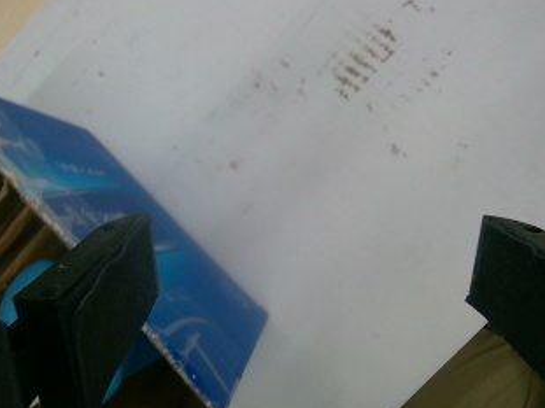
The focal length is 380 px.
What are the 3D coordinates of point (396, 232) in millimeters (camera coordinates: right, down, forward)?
(110, 25, 334)

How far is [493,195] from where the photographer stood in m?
0.328

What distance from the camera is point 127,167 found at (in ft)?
1.171

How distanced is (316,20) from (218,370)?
300mm

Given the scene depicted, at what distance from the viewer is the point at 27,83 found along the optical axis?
0.368 m

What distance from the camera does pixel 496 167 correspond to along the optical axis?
0.328m

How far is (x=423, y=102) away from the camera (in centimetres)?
33.4

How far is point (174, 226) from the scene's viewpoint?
13.20 inches

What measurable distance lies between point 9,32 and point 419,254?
44.3 cm

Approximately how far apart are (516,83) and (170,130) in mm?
310

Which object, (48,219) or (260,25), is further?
(260,25)

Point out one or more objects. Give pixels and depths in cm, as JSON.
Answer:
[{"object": "box", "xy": [177, 274], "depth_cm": 26.7}]

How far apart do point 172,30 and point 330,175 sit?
0.200 metres

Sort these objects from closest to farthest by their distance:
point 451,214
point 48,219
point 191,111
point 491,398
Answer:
1. point 48,219
2. point 451,214
3. point 191,111
4. point 491,398

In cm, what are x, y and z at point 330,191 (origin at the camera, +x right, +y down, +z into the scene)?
(5.2, -1.1, 34.0)

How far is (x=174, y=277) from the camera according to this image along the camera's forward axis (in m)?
0.256

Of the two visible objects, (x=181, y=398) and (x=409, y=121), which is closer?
(x=181, y=398)

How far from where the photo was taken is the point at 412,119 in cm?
33.5
